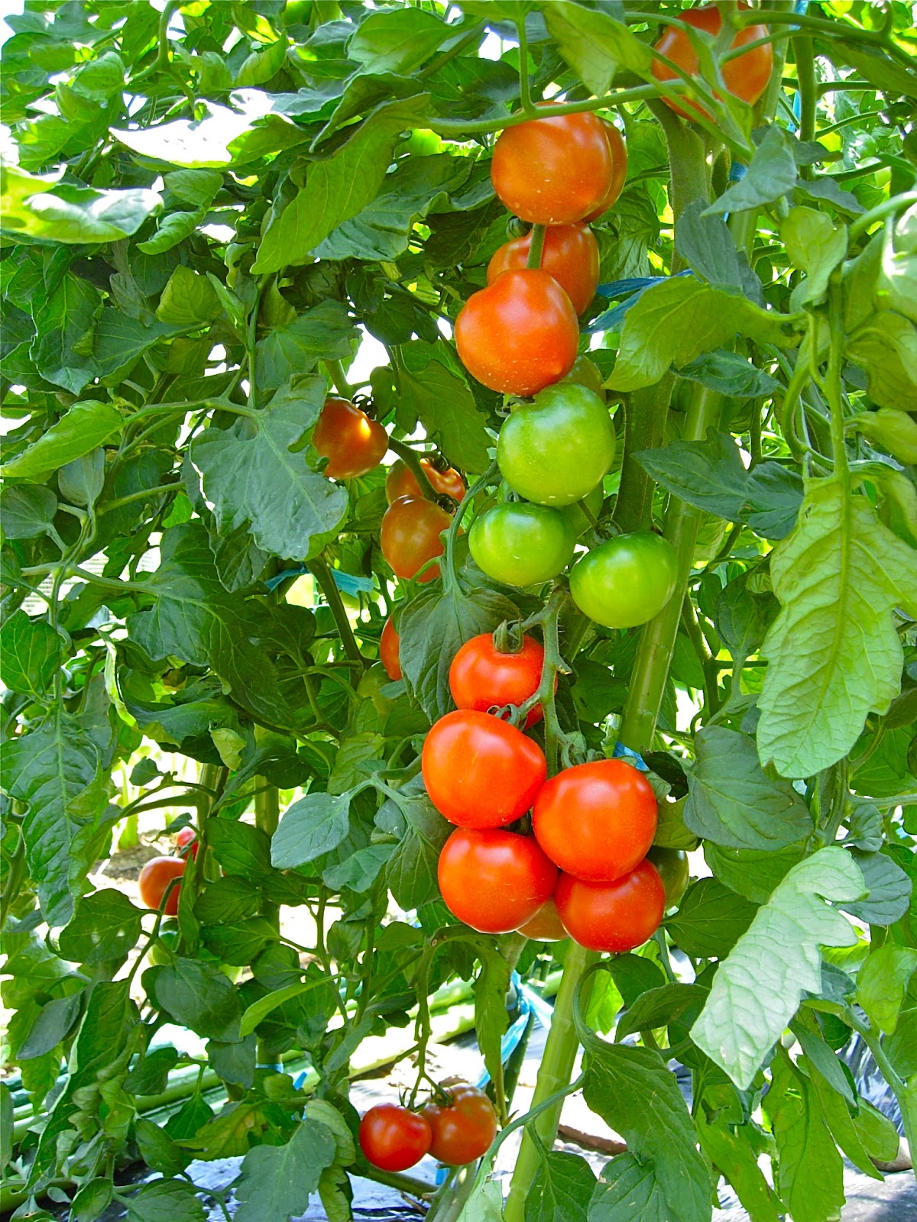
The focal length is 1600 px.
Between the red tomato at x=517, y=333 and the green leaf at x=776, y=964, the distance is 340 millimeters.
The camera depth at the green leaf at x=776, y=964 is 692 millimeters.
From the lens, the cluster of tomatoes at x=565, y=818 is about 820 millimeters away.
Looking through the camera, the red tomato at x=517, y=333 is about 821 millimeters away.
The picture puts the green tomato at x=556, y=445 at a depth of 815 millimeters.
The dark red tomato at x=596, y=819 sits 814 millimeters from the camera.
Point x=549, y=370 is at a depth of 839 millimeters.
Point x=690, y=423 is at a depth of 939 millimeters.
